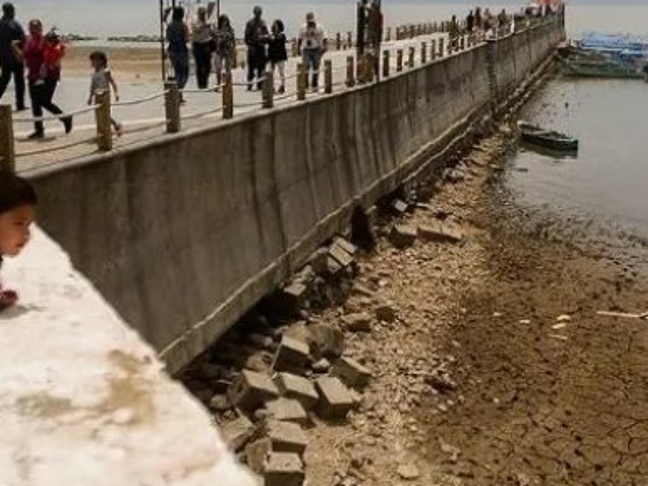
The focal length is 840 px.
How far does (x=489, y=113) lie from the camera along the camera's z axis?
36.5 m

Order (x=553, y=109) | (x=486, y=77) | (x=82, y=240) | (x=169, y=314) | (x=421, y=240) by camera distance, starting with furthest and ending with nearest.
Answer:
(x=553, y=109) > (x=486, y=77) > (x=421, y=240) > (x=169, y=314) > (x=82, y=240)

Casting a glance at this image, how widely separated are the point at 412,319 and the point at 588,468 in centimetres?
477

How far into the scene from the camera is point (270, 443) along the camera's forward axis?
354 inches

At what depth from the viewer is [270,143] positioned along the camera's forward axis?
42.3 ft

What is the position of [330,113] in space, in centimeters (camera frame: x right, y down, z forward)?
(13, -244, 1571)

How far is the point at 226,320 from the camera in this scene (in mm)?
10986

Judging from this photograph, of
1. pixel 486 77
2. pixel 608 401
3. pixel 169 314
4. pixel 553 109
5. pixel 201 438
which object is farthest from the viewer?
pixel 553 109

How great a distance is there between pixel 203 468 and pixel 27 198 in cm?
152

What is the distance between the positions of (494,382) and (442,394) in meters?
0.94

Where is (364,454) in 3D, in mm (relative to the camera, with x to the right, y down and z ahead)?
(468, 2459, 9729)

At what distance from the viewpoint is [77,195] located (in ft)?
26.5

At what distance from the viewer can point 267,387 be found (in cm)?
1003

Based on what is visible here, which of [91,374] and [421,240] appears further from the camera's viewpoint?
[421,240]

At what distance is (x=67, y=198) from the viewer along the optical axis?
7932mm

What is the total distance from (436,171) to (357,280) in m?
10.3

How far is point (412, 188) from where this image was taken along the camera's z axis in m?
21.4

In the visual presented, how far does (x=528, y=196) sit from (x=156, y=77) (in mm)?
12694

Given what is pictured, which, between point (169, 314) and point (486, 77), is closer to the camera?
point (169, 314)

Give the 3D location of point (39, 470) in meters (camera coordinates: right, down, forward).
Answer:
(-0.85, 0.68, 2.52)

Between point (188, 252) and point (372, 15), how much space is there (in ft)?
44.5

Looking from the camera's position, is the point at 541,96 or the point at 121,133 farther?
the point at 541,96

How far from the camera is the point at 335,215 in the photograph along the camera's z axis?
51.3 ft
